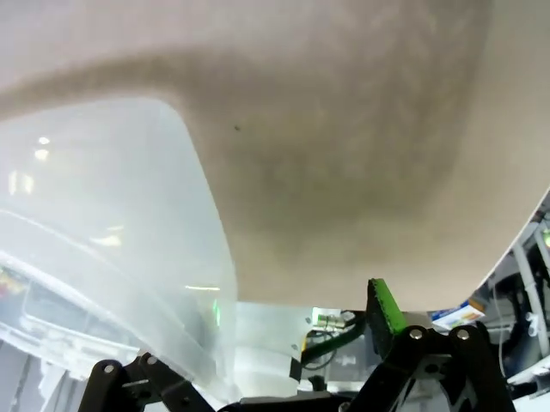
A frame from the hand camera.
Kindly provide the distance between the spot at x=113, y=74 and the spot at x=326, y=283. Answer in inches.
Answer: 7.8 in
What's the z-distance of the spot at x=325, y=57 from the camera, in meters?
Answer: 0.105 m
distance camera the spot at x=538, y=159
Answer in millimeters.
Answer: 115 mm
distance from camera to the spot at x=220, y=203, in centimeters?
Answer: 17.8 cm
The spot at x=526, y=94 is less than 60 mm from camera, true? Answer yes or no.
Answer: No
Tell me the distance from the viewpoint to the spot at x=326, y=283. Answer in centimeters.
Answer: 23.3 cm
